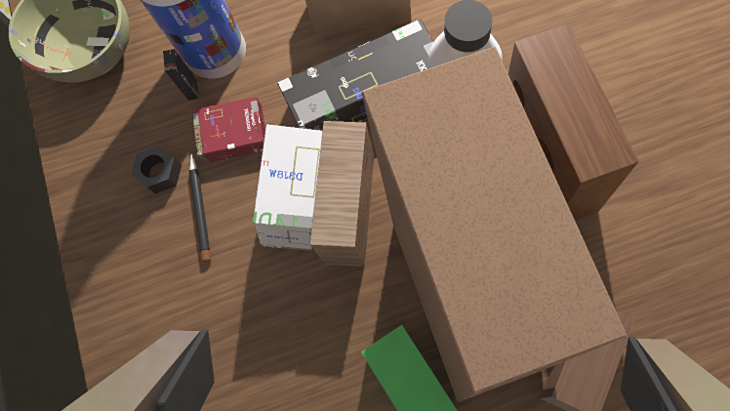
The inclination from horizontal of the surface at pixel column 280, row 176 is 10°.
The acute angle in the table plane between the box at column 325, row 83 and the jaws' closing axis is 27°.
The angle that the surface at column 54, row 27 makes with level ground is 47°.
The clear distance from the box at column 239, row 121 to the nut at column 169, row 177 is 19 mm.
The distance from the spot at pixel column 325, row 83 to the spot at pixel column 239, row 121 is 81 mm.
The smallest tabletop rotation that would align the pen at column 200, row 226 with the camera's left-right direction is 78°.
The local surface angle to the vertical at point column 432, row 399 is 90°.
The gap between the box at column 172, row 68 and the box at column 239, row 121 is 20 mm.
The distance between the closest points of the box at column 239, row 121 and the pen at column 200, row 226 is 6 mm.
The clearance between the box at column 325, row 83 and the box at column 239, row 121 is 22 mm.
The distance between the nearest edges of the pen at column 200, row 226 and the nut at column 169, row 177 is 8 mm.
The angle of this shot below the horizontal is 71°.
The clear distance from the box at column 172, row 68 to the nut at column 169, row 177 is 51 mm.
